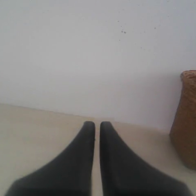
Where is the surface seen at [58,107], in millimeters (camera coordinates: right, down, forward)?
(-143, 35, 735)

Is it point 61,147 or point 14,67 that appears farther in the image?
point 14,67

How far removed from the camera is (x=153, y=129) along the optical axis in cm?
73.6

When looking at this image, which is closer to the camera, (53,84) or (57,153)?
(57,153)

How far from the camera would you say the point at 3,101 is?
73.0cm

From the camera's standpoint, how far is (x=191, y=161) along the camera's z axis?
0.548 meters

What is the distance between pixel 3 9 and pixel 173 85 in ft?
1.971

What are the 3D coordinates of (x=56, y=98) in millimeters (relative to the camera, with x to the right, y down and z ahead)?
(-150, 3, 721)

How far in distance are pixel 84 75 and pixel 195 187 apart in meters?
0.446

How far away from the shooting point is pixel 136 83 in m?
0.691

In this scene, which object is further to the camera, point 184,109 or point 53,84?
point 53,84

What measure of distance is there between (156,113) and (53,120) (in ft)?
1.191

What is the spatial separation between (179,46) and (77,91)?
0.370 meters

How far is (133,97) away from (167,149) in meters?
0.202

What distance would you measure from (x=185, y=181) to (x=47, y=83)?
1.656 ft

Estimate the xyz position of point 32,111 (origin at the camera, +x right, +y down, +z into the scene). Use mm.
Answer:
(-231, 48, 717)

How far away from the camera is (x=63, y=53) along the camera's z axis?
66.0 cm

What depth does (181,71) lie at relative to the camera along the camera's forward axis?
0.673 metres

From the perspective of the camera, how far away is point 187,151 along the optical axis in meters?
0.552

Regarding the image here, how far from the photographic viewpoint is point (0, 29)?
0.636 metres

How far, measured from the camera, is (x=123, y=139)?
25.12 inches
